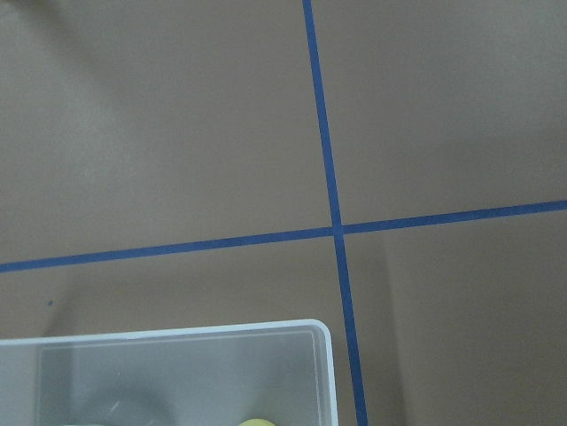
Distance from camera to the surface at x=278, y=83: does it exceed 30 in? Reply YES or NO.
NO
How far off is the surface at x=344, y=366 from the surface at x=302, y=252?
11.5 cm
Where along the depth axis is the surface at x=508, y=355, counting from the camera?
38.5 cm
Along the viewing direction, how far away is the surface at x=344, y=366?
39.6 cm
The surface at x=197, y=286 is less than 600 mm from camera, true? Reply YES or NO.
YES
